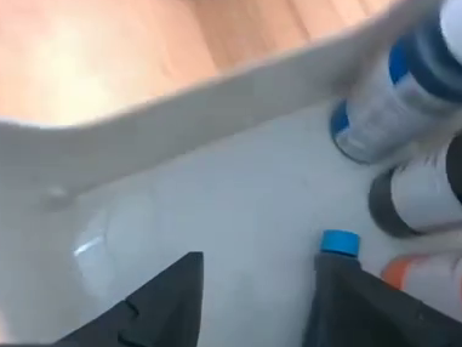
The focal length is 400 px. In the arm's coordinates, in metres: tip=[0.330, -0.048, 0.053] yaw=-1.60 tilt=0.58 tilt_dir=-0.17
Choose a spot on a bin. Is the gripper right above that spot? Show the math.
Bin: pixel (198, 210)
Spot straight below the gripper: (241, 274)
Offset right in the picture ~ -0.019 m
Offset up in the picture ~ 0.027 m
Picture right, in the arm's axes = (cos(yaw), sin(yaw)) = (cos(-1.60), sin(-1.60)) = (-0.029, -1.000)
Picture up, in the arm's axes = (-sin(yaw), cos(yaw)) = (1.000, -0.029)
Move = offset right * picture right + offset up * picture up = -0.019 * (-0.029, -1.000) + 0.027 * (1.000, -0.029) = (0.028, 0.018) m
Target = tip + move = (0.330, -0.048) + (0.028, 0.018) = (0.358, -0.030) m
Distance to move = sqrt(0.028**2 + 0.018**2) = 0.033 m
Lined up (within 0.02 m)? 0.033 >= 0.02, so no
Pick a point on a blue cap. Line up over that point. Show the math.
Blue cap: pixel (340, 243)
Spot straight below the gripper: (241, 274)
Offset right in the picture ~ 0.041 m
Offset up in the picture ~ 0.012 m
Picture right, in the arm's axes = (cos(yaw), sin(yaw)) = (cos(-1.60), sin(-1.60)) = (-0.029, -1.000)
Picture up, in the arm's axes = (-sin(yaw), cos(yaw)) = (1.000, -0.029)
Move = offset right * picture right + offset up * picture up = 0.041 * (-0.029, -1.000) + 0.012 * (1.000, -0.029) = (0.011, -0.041) m
Target = tip + move = (0.330, -0.048) + (0.011, -0.041) = (0.341, -0.089) m
Distance to move = sqrt(0.011**2 + (-0.041)**2) = 0.042 m
Lined up already (within 0.02 m)? 0.042 >= 0.02, so no
